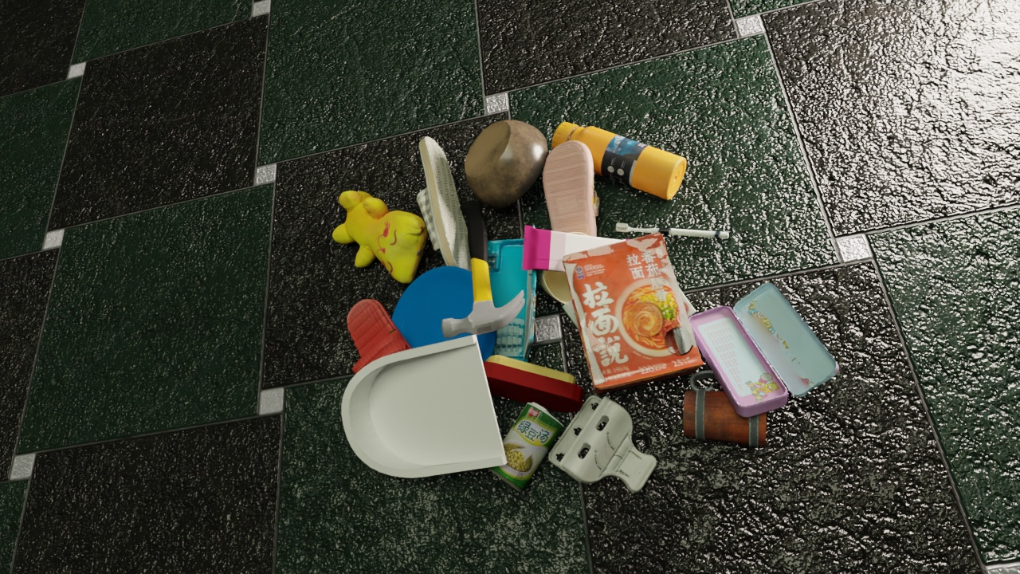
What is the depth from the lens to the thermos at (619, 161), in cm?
128.8
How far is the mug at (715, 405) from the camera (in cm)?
106.1
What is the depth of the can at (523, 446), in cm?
110.4
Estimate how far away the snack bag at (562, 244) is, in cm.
116.3
